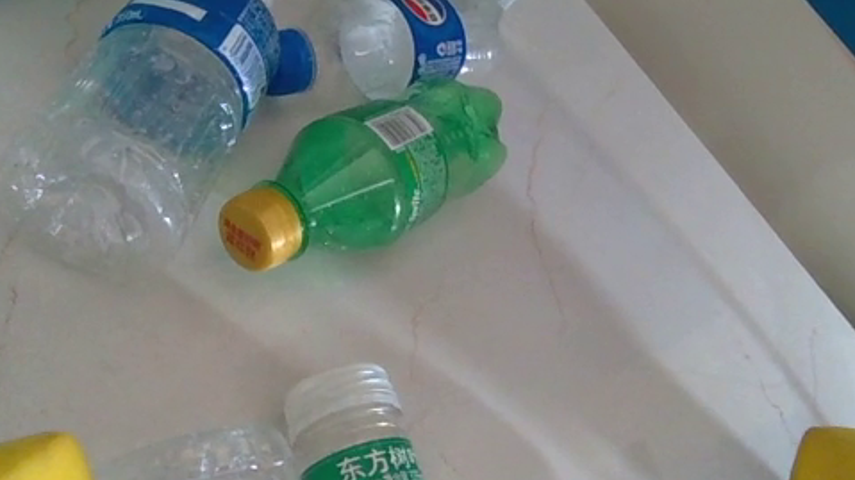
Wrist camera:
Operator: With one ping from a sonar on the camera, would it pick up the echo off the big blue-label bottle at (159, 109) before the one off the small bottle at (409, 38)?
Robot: Yes
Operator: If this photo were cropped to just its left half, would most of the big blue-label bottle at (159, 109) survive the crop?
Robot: Yes
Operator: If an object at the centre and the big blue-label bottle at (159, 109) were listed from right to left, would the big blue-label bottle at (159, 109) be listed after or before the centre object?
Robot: After
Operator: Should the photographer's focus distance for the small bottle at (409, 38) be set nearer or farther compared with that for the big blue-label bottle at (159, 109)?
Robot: Farther
